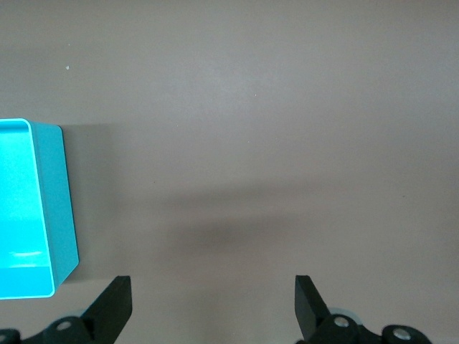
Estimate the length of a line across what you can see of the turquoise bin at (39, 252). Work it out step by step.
Physical size ≈ 31.0 cm
Edges: (39, 123), (39, 297)
Size in the image = 297 - 123 = 174 px
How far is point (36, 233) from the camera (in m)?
0.587
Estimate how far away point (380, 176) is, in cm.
57.2
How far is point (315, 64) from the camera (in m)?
0.535
